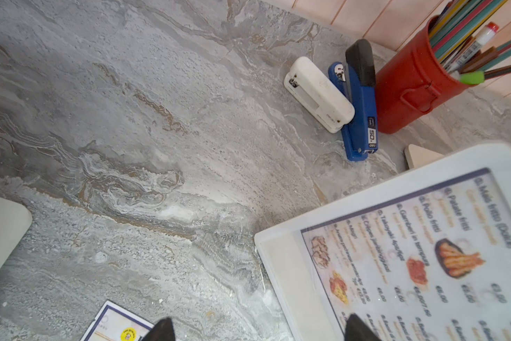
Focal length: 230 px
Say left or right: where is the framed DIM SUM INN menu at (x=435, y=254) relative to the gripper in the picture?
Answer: Right.
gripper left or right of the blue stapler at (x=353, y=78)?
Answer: Left.
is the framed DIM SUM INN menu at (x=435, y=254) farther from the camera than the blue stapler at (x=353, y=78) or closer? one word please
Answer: Closer.
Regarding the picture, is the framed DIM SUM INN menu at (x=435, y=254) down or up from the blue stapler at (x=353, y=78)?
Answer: Down.
